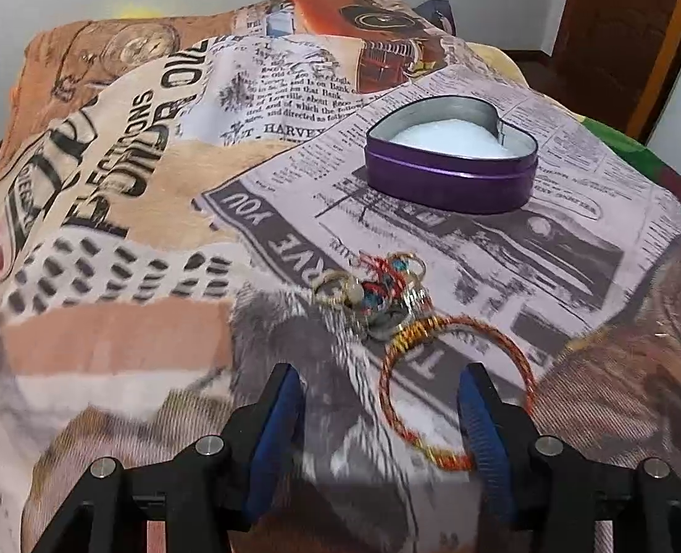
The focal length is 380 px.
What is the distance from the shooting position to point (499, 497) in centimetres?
6.8

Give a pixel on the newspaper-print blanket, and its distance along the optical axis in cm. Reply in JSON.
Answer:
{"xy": [133, 312], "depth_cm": 14.0}

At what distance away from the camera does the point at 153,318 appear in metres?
0.14

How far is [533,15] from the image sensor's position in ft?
5.00

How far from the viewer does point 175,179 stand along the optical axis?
0.23 meters

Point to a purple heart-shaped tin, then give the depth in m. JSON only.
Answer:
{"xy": [451, 182], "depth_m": 0.192}

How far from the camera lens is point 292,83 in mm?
297

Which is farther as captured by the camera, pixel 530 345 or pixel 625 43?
pixel 625 43

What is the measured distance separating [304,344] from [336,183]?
0.13 meters

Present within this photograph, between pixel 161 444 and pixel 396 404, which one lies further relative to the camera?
pixel 396 404

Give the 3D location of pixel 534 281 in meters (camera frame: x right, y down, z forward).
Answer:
(0.092, 0.002, 0.164)

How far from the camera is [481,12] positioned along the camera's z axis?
144.7cm

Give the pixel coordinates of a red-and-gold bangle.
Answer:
[388, 386]

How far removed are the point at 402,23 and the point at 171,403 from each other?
0.69 m

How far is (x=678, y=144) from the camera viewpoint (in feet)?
2.51

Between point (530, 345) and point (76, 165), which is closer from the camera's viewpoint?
point (530, 345)

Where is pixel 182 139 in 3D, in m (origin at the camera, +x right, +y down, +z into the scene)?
(-0.117, -0.099, 0.248)

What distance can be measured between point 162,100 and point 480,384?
339mm

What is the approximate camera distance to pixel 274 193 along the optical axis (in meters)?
0.23

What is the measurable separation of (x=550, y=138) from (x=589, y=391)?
21.8 centimetres
